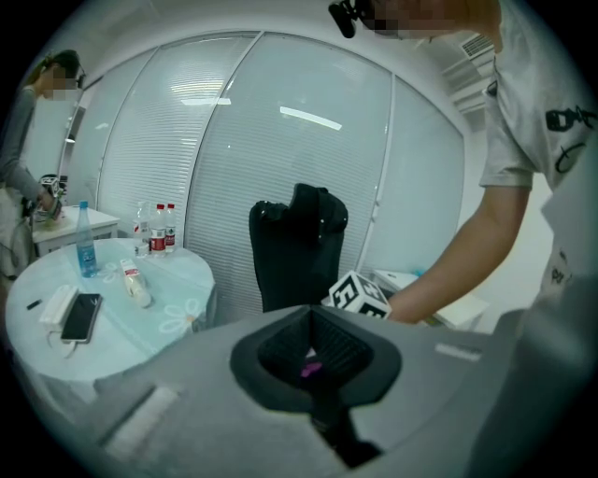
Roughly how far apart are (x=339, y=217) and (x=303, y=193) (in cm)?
21.4

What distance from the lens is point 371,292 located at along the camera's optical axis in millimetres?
191

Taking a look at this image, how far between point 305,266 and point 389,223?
696mm

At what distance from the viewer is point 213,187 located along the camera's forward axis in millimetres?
678

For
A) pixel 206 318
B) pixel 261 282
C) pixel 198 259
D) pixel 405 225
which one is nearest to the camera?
pixel 206 318

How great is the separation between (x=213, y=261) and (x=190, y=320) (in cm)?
56.8

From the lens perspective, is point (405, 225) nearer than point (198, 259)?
No

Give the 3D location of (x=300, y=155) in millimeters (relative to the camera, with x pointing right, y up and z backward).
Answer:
(-7, 460, -712)

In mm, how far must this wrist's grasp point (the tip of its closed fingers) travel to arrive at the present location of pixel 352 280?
131

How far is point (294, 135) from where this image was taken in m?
0.683

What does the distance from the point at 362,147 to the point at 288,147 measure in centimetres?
45.5

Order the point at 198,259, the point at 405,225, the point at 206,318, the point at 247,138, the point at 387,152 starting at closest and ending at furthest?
the point at 206,318
the point at 198,259
the point at 247,138
the point at 387,152
the point at 405,225

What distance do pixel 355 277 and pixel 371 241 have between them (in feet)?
2.546

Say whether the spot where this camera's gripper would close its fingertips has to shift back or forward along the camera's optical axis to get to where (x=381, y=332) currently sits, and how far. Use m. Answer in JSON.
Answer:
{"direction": "back", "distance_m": 0.050}

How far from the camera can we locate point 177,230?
66.0 centimetres

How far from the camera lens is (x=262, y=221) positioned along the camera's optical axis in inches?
18.46

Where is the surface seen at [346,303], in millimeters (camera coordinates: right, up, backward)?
(66, -98, -194)

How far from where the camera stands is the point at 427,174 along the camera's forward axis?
848 mm

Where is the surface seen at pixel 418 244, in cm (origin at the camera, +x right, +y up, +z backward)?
(93.8, -4.6, -94.8)

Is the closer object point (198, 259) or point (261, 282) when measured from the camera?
point (261, 282)

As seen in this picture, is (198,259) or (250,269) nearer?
(198,259)

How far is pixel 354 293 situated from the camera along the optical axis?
193 mm

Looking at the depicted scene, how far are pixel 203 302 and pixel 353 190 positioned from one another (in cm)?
88.9

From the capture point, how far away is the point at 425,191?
0.873 metres

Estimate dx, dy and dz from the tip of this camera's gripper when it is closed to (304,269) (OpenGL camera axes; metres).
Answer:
(0.003, -0.079, -0.481)

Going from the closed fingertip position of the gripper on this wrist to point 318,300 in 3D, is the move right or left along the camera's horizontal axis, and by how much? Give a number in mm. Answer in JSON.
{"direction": "right", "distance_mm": 72}

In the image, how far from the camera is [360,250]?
0.887m
